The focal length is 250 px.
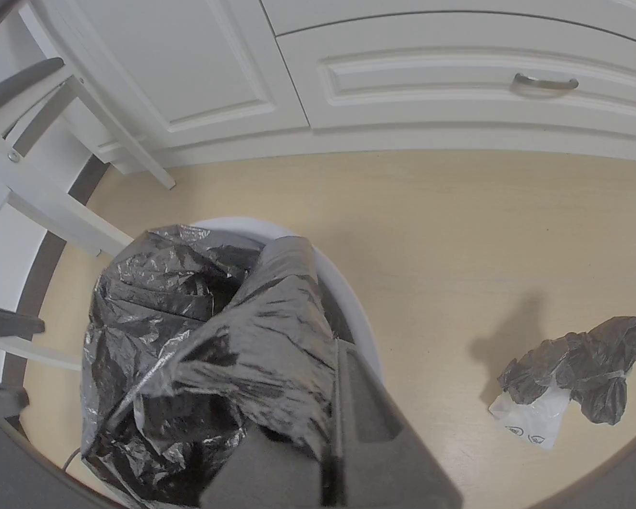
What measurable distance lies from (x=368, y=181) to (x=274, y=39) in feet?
0.952

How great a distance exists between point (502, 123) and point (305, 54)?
350 millimetres

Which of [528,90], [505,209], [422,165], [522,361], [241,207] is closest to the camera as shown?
[522,361]

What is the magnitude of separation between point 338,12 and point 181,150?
52.8 centimetres

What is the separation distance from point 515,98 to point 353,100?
264 mm

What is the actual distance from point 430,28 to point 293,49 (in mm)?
195

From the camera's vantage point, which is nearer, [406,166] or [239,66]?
[239,66]

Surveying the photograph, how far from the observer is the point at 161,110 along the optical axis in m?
0.433

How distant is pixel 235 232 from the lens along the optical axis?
16.5 centimetres

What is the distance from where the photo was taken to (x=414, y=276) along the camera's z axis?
0.357 metres

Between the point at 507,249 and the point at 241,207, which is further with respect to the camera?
the point at 241,207

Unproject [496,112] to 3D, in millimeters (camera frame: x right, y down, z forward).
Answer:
(291, -220, 303)

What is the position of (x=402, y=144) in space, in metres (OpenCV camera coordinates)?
(0.164, -0.210, 0.433)

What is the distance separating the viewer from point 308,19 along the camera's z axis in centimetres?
23.9

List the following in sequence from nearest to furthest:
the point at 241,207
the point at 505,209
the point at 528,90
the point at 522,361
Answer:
1. the point at 522,361
2. the point at 528,90
3. the point at 505,209
4. the point at 241,207

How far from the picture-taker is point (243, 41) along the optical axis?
279 millimetres

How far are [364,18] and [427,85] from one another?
138 mm

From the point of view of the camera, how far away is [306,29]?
25.3cm

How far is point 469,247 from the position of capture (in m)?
0.346

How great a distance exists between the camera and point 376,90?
32.9 cm

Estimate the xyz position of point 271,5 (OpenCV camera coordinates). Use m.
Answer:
(-0.065, -0.321, 0.223)

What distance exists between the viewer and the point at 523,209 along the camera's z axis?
1.099ft

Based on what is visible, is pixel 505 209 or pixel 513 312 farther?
pixel 505 209
